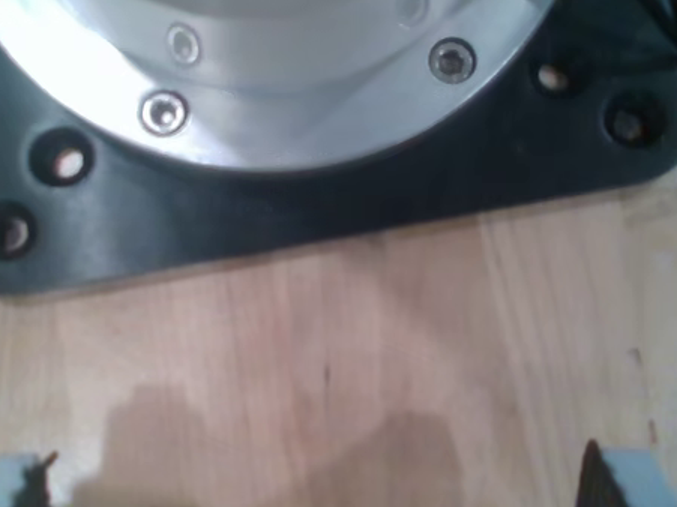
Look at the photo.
[request] Compute the depth of point 56,105 in camera coordinates. (in cm)
[reply] Around 17.7 centimeters.
[request] How far does point 260,297 lie from the point of view of this shot? (in cm)
[reply] Around 17.8 centimeters.
[request] Please report the distance between the lens and point 622,419. (in cm)
[reply] Around 17.4 centimeters.
[request] Can you measure point 335,176 to point 260,297? (in cm)
[reply] Around 2.8 centimeters.
[request] What distance separates point 335,176 from the camera? (in cm)
[reply] Around 17.5 centimeters.
[request] How far is point 300,329 from me, looking through this camera? (in cm)
[reply] Around 17.7 centimeters.
